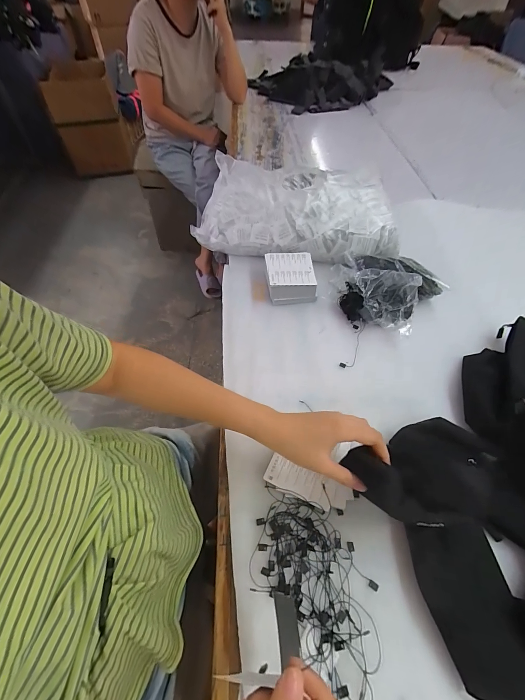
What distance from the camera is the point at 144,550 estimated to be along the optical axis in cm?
29.7

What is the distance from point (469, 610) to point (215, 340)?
142.7 cm

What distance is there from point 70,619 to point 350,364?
1.491ft

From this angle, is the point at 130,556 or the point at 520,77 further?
the point at 520,77

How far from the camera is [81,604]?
0.769ft

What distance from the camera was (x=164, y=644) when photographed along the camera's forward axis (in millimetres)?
291

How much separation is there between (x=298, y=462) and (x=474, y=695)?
0.873ft

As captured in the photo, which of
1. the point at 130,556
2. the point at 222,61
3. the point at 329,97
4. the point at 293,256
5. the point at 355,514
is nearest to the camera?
the point at 130,556

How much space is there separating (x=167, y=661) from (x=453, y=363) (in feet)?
1.85

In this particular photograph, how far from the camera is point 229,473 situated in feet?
1.34

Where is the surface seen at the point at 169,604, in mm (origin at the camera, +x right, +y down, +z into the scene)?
(-102, 280, 332)

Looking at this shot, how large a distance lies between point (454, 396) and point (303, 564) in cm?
36.0

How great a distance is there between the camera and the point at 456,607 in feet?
1.08

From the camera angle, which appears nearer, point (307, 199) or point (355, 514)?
point (355, 514)

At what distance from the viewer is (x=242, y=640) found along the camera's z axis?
0.31m

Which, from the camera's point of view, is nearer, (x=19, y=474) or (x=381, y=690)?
(x=19, y=474)

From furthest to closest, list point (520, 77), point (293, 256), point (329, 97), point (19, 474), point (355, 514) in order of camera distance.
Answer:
point (520, 77) → point (329, 97) → point (293, 256) → point (355, 514) → point (19, 474)

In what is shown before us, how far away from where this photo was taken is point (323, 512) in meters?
0.38

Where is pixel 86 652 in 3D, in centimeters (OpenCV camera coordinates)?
(-13.7, 23.5, 23.5)

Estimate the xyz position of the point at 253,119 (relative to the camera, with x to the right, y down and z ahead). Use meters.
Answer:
(-0.036, -0.976, 1.276)

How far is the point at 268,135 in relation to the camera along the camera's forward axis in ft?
3.79

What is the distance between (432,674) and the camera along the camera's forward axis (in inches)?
11.87

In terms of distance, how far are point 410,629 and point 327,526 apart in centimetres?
12.3
